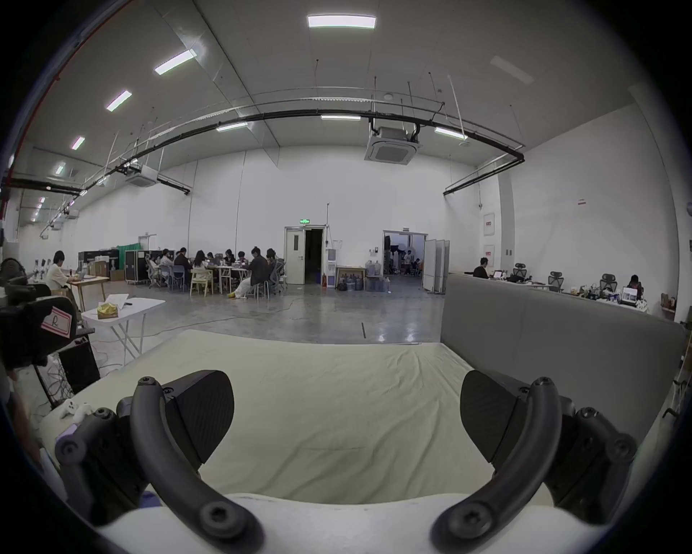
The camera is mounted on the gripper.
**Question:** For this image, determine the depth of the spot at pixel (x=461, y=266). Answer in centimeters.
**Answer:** About 745.0 cm from the camera.

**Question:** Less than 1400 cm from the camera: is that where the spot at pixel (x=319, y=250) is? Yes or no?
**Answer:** Yes.

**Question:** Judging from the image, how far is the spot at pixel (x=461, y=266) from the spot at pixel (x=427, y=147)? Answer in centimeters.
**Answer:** Looks like 483.4 cm.

